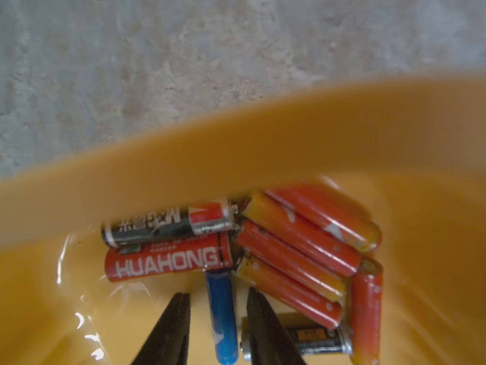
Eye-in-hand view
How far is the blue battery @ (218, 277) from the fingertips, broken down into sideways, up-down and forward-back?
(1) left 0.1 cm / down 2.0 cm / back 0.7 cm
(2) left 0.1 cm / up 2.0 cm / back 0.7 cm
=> 2
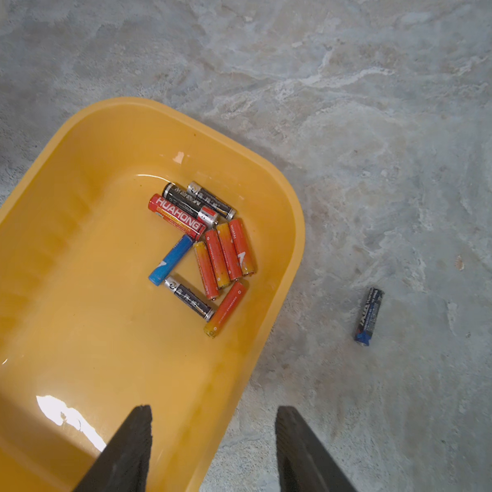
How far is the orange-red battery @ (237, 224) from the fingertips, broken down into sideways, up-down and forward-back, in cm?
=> right 1.7 cm / up 1.2 cm / forward 14.9 cm
